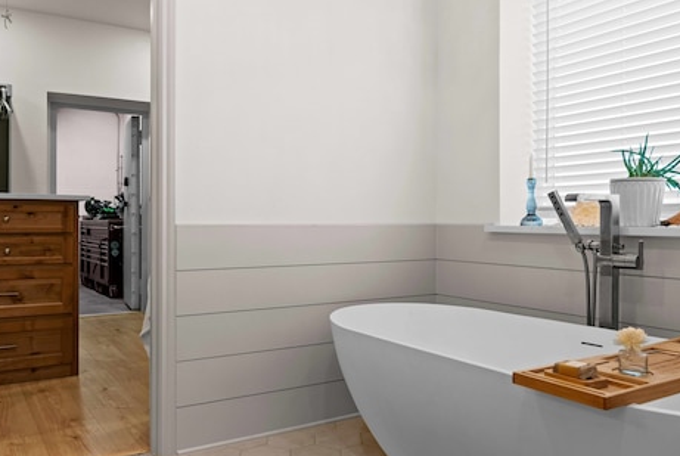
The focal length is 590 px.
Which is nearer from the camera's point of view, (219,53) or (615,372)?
(615,372)

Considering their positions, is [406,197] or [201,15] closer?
[201,15]

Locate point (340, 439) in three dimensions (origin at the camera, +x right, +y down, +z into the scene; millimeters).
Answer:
(-1, 852, 2376)

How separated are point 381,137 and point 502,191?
0.59 meters

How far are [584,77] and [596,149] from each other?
0.32 m

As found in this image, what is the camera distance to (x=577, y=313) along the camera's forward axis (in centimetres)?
233

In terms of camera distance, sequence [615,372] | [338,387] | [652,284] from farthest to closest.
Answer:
[338,387] → [652,284] → [615,372]

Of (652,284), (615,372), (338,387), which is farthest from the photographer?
(338,387)

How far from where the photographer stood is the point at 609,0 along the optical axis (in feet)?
8.18

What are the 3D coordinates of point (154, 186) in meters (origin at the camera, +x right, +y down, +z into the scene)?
(-0.69, -0.15, 2.18)

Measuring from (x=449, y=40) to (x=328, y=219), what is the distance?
1086 millimetres

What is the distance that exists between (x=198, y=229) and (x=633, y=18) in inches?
74.5

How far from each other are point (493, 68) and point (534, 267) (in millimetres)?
901

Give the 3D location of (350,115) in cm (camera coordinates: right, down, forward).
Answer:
(4, -50, 266)

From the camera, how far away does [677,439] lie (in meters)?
1.12

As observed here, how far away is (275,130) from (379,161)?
560 millimetres

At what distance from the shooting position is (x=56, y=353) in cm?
321

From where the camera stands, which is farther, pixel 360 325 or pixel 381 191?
pixel 381 191

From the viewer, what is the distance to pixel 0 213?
3035mm

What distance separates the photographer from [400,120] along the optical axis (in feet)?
9.29

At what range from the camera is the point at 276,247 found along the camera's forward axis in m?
2.43

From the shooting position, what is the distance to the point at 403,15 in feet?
9.31

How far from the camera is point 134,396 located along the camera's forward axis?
2.92 meters
